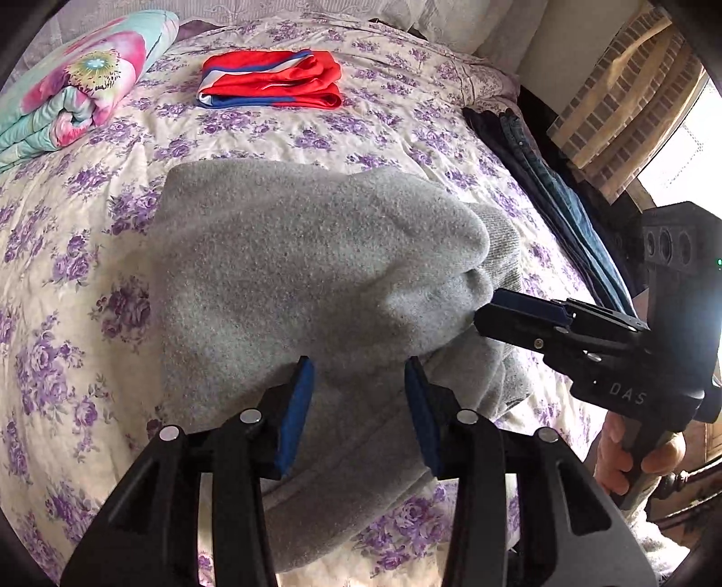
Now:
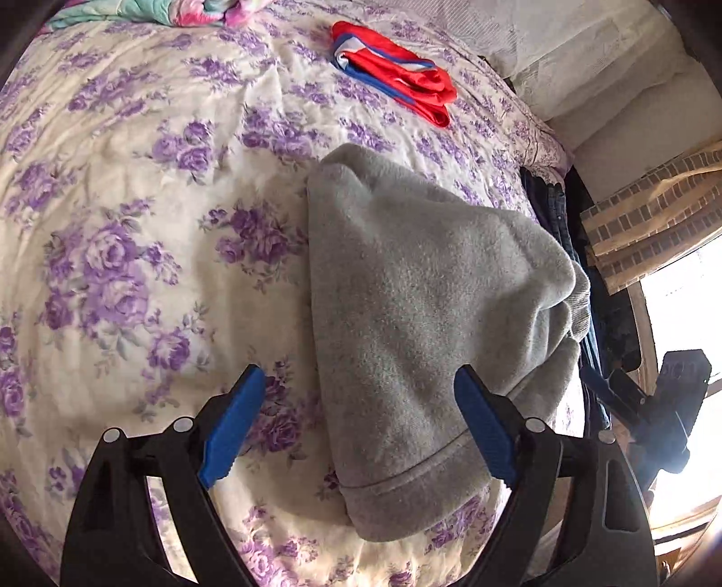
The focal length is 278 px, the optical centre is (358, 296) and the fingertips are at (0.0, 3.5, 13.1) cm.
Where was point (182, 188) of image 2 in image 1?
[73, 295]
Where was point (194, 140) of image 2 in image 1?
[74, 253]
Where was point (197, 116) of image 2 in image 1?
[74, 231]
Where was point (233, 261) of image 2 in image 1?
[114, 335]
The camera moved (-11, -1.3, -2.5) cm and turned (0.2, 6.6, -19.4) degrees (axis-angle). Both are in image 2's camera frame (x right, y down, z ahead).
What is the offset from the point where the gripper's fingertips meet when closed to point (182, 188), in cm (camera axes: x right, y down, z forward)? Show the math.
Same point in image 1: (73, 295)
Lens distortion: too large to triangulate
Depth: about 11.9 cm
Right of the camera: about -9.4 cm
Down from the camera: about -5.8 cm
Offset = (right, down, depth) - fingertips = (-9.4, -5.8, 11.9) - (0.0, 3.5, 13.1) = (-9.4, -9.3, -1.2) cm
Would the fingertips close on that exact spot? no
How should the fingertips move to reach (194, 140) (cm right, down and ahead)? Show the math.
Same point in image 1: (74, 253)
Lens distortion: too large to triangulate
Depth: about 12.7 cm
Right of the camera: about -10.0 cm
Down from the camera: about -9.5 cm
Offset = (right, down, depth) - fingertips = (-10.0, -9.5, 12.7) - (0.0, 3.5, 13.1) = (-10.0, -13.0, -0.4) cm
Would the fingertips close on that exact spot? no
